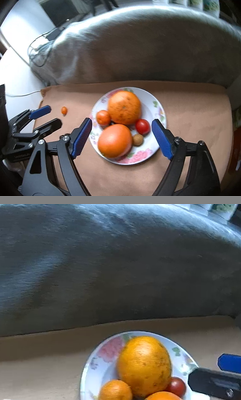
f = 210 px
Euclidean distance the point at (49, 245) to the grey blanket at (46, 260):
1.5cm
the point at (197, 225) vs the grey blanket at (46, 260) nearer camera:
the grey blanket at (46, 260)
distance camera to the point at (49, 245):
17.4cm
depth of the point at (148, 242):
21.7cm
